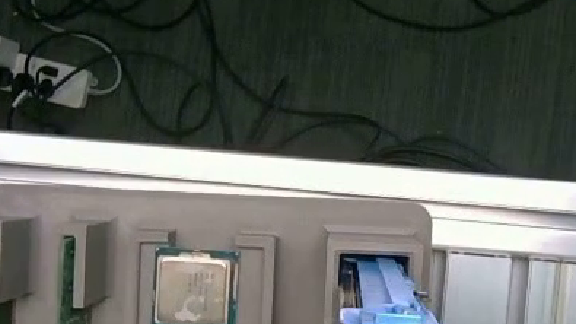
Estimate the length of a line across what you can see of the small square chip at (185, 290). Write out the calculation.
Actual size: about 3.4 cm
Edges: (155, 289), (234, 293)
Apparent size = sqrt((234 - 155)^2 + (293 - 289)^2) = 79 px
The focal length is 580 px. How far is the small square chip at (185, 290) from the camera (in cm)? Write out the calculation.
Distance from the camera = focal length * actual size / apparent size = 580 * 3.4 / 79 = 25.0 cm
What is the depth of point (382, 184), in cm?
26.9
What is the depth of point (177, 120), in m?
1.078
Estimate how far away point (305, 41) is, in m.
1.071
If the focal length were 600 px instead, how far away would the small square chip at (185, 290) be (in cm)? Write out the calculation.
Distance from the camera = focal length * actual size / apparent size = 600 * 3.4 / 79 = 25.8 cm
